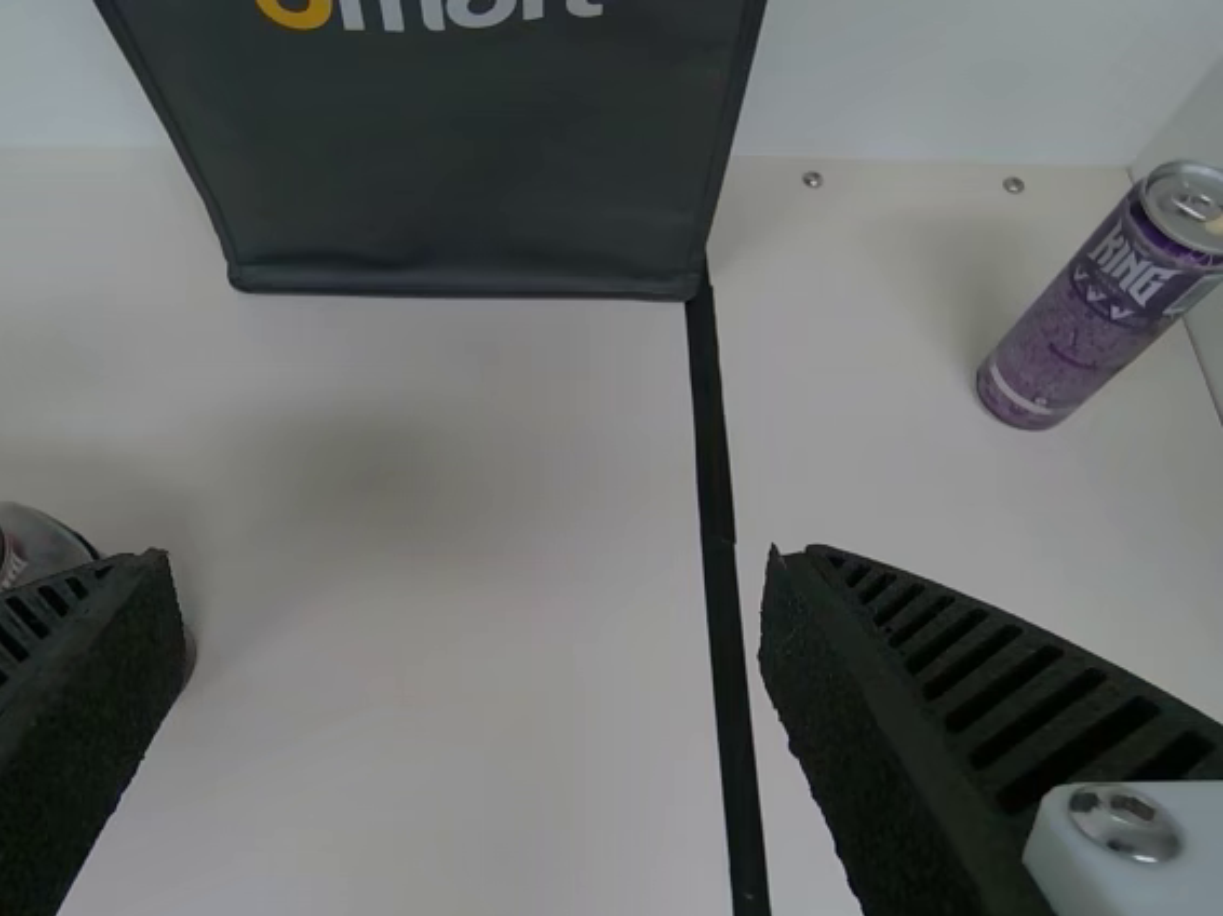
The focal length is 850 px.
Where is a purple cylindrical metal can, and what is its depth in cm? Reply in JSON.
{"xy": [1148, 264], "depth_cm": 37.8}
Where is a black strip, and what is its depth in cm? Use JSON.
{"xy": [707, 383], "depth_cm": 51.2}
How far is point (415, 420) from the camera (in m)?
0.498
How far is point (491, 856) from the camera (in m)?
0.400
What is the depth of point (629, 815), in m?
0.408
